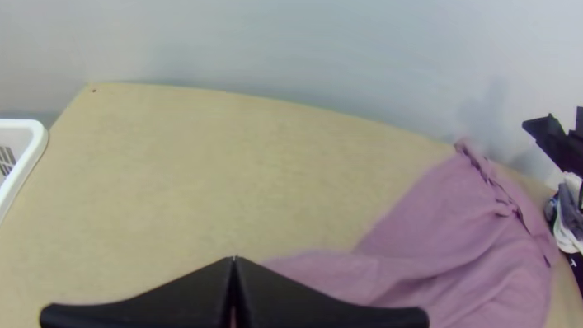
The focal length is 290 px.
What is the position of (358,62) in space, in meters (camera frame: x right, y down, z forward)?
(0.107, -0.155, 0.410)

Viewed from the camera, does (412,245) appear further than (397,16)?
No

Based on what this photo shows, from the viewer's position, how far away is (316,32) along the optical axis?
37.3cm

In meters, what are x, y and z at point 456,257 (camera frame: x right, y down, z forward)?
(0.210, 0.106, 0.296)

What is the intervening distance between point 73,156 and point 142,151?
0.09 m

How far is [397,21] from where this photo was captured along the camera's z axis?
1.202 ft

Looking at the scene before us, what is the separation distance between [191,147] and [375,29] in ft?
1.01

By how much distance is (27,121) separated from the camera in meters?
0.26

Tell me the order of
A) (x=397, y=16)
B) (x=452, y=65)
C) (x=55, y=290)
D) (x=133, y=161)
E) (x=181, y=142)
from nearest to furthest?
(x=55, y=290)
(x=133, y=161)
(x=181, y=142)
(x=397, y=16)
(x=452, y=65)

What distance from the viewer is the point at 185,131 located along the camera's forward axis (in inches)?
12.72

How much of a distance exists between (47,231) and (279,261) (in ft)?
0.72

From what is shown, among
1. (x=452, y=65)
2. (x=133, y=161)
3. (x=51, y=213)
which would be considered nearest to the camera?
(x=51, y=213)

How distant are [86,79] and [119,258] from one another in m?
0.33

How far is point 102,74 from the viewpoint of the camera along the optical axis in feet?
1.17

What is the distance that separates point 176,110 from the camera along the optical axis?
34.6 centimetres

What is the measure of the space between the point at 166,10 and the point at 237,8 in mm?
95

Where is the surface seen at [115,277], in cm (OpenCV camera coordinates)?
(-14.0, 9.1, 18.4)

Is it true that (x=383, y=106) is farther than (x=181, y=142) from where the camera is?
Yes

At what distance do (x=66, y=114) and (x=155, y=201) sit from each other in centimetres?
21.5

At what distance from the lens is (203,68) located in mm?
388

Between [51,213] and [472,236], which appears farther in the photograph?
[472,236]

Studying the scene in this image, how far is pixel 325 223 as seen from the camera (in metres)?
0.28

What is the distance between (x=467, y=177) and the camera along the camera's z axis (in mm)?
427
